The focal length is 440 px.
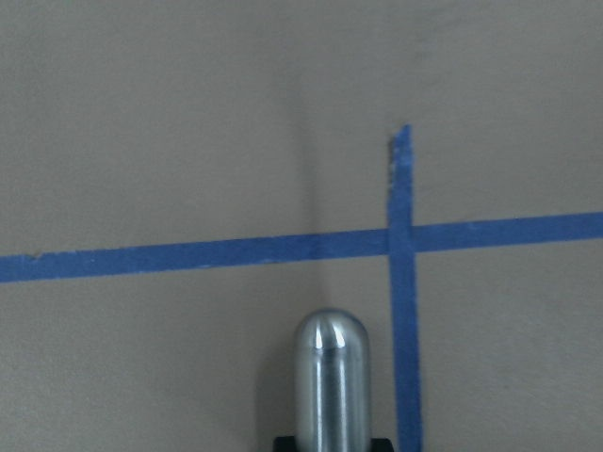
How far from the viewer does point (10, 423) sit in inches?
6.55

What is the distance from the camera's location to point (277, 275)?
0.534 ft

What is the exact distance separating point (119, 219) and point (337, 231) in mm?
80

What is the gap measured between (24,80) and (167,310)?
0.097 metres

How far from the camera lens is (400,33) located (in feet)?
0.510

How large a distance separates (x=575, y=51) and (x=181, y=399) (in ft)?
0.635

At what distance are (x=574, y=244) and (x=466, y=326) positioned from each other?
0.050m

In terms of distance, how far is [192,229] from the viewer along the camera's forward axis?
0.528ft

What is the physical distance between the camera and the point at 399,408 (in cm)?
16.7

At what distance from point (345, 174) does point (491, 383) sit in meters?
0.097

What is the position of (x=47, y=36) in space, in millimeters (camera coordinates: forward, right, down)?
(154, -90, -68)

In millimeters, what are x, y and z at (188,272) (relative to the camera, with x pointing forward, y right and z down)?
(162, -42, 16)

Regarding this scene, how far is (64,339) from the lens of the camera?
164 millimetres

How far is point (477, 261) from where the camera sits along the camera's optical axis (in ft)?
0.534

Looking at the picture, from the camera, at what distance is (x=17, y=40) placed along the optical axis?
0.506ft

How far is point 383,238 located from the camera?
16.2 cm

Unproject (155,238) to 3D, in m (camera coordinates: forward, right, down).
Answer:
(0.161, -0.054, 0.004)

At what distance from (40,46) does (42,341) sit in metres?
0.107
